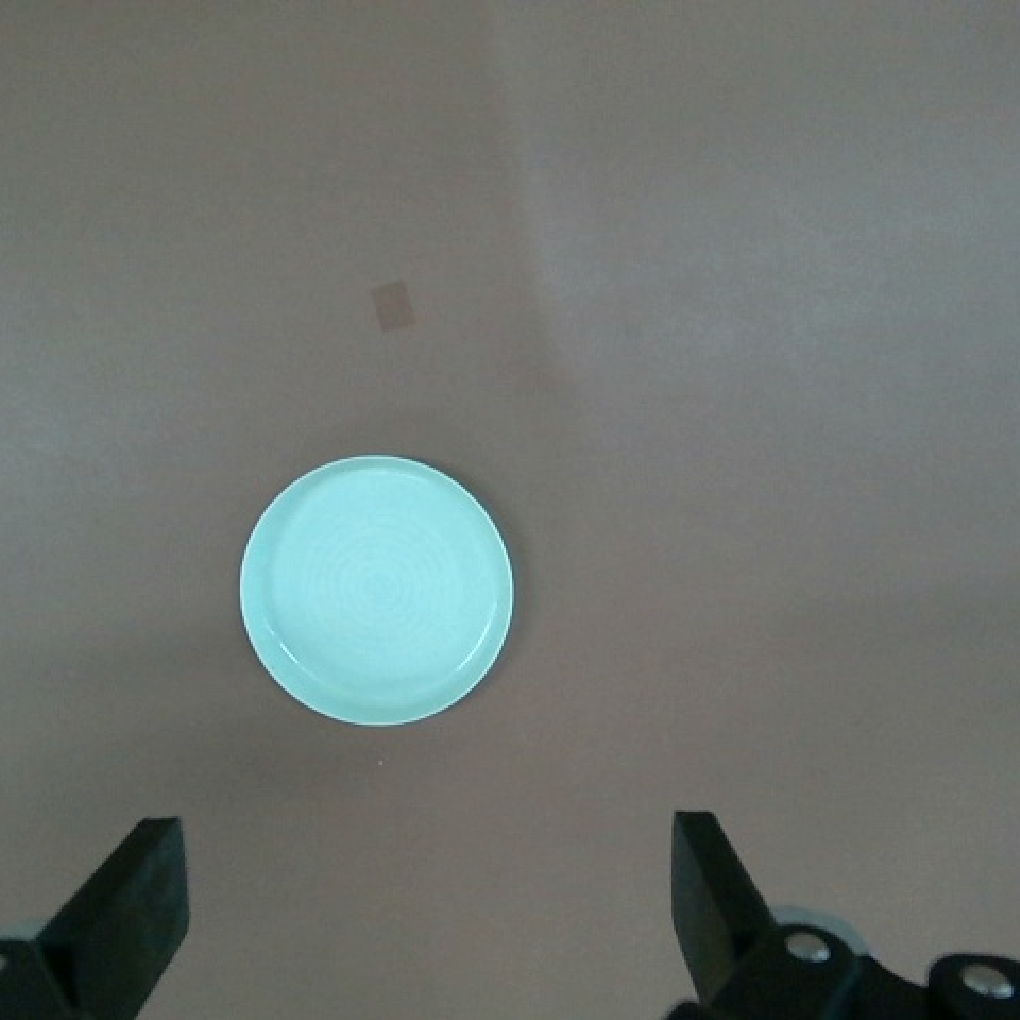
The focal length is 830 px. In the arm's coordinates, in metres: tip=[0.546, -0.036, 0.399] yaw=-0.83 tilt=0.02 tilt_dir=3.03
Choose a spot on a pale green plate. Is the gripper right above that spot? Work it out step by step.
Pale green plate: at (377, 589)
Where the gripper would land: (481, 548)
Gap right in the picture ≈ -0.072 m
Gap up in the picture ≈ -0.027 m
Picture right, in the arm's axes = (cos(yaw), sin(yaw)) = (cos(-0.83), sin(-0.83)) = (0.675, -0.738)
Picture up, in the arm's axes = (-sin(yaw), cos(yaw)) = (0.738, 0.675)
Move = gap right × picture right + gap up × picture up = -0.072 × (0.675, -0.738) + (-0.027) × (0.738, 0.675) = (-0.069, 0.035) m
New position = tip + move = (0.546, -0.036) + (-0.069, 0.035) = (0.477, -0.001) m
Length of the move = √((-0.069)² + 0.035²) = 0.077 m
Lined up (within 0.02 m)? 0.077 ≥ 0.02, so no
